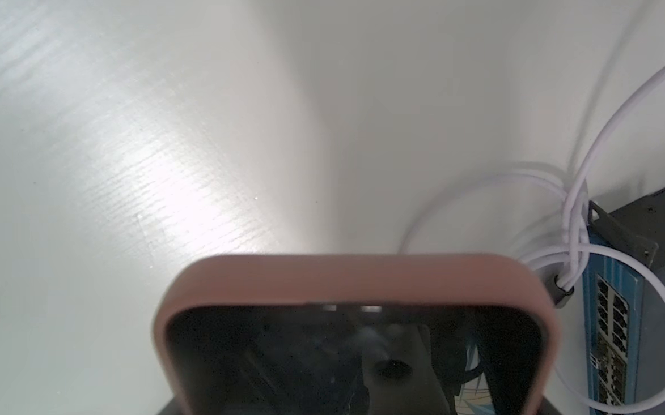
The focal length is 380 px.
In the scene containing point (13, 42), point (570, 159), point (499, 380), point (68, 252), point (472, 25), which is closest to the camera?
point (499, 380)

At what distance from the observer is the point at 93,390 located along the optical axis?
0.22 metres

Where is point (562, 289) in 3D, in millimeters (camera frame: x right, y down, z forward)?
(145, 48, 235)

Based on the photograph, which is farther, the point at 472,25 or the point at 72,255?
the point at 72,255

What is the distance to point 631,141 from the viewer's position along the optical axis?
0.20 meters

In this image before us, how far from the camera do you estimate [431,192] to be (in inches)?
7.60

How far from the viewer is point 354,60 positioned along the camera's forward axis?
151mm

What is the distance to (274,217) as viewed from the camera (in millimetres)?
185

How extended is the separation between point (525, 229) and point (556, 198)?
0.02 m

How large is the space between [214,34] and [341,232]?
10.4 cm

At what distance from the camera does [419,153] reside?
180mm

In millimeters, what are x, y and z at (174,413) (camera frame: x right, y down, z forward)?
(-33, 40, 85)

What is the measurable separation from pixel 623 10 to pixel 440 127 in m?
0.10

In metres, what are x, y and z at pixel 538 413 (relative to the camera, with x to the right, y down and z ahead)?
(0.043, 0.040, 0.080)

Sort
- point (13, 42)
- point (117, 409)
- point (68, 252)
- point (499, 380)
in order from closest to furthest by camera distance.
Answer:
point (499, 380)
point (13, 42)
point (68, 252)
point (117, 409)

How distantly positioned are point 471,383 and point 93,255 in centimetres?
16.8

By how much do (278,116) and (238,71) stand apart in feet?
0.07

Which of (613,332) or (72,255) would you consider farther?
(613,332)

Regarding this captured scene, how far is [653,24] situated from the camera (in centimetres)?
16.5

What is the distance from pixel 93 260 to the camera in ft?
0.59

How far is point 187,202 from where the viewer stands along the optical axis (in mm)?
172

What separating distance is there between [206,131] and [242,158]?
0.059ft

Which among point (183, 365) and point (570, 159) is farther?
point (570, 159)
